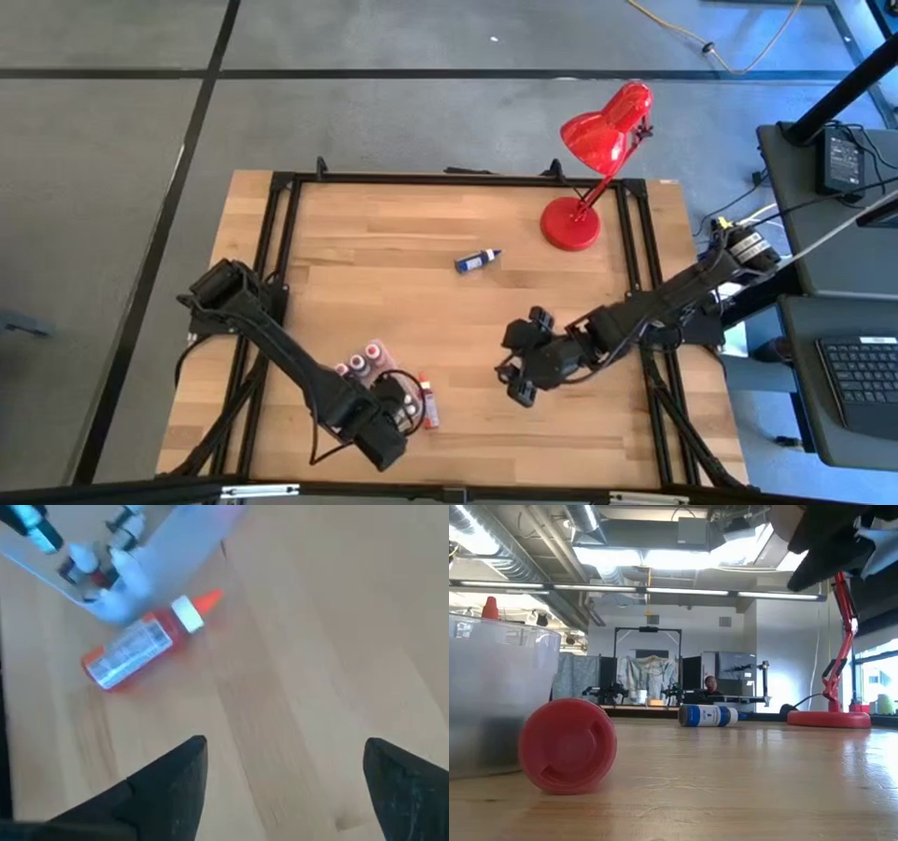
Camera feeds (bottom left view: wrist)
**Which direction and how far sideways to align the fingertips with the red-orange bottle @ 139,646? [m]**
left: 0.095

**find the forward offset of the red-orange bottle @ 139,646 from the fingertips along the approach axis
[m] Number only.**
0.165

